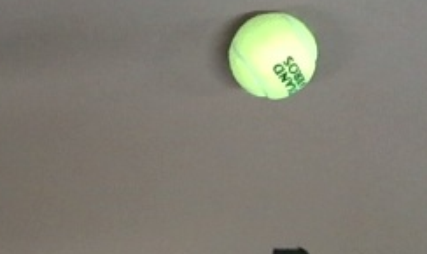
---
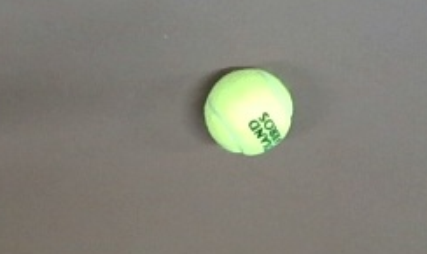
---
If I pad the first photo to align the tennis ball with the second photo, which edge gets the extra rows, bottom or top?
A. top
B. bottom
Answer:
A
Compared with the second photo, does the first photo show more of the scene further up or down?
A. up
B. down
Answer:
B
